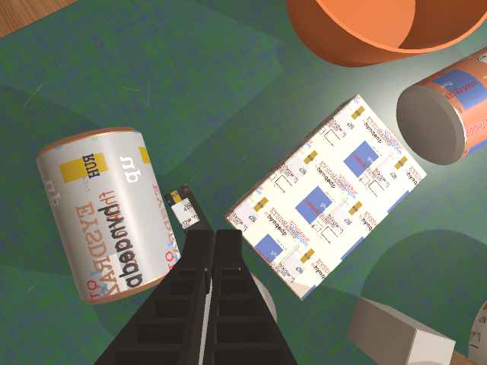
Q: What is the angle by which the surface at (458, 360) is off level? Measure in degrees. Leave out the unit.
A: 90
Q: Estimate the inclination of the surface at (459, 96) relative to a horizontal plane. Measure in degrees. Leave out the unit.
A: 22
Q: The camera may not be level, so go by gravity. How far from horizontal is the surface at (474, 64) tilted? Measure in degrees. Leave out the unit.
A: 53
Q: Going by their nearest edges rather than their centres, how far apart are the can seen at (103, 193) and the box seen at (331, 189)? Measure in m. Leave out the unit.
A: 0.041
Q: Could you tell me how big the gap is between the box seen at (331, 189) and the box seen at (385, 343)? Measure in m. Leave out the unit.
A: 0.048
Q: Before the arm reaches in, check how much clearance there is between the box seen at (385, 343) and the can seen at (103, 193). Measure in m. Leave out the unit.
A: 0.163
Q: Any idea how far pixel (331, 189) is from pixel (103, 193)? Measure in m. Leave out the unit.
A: 0.174
